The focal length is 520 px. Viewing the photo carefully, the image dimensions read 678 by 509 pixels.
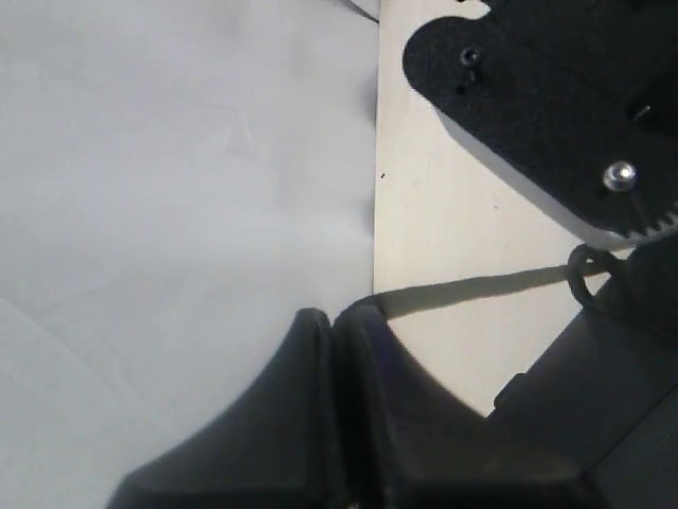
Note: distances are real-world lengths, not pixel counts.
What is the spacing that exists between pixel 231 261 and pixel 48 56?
23.2cm

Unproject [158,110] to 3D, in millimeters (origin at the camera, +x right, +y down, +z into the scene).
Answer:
(-168, -113, 494)

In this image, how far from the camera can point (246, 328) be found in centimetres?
47.1

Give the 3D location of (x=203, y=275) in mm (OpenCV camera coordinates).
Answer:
(-118, 39, 462)

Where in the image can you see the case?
[616, 382]

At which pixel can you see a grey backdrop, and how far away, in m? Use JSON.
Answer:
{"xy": [158, 158], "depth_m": 0.476}

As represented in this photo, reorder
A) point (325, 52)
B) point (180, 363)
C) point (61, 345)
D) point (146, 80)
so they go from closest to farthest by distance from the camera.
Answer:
point (61, 345)
point (180, 363)
point (146, 80)
point (325, 52)

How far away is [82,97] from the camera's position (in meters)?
0.452

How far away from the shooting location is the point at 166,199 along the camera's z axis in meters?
0.465

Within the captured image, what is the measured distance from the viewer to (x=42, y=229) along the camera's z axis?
15.53 inches

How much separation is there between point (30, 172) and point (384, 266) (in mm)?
341

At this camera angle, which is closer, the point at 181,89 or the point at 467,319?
the point at 467,319

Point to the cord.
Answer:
(476, 286)

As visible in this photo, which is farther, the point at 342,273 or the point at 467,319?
the point at 342,273

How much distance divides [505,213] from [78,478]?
1.244ft

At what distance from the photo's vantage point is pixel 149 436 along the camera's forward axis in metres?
0.394

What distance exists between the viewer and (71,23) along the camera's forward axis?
1.544 feet

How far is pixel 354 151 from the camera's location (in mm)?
644

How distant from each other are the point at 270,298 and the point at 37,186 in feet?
0.702

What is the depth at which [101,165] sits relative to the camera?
44.0cm
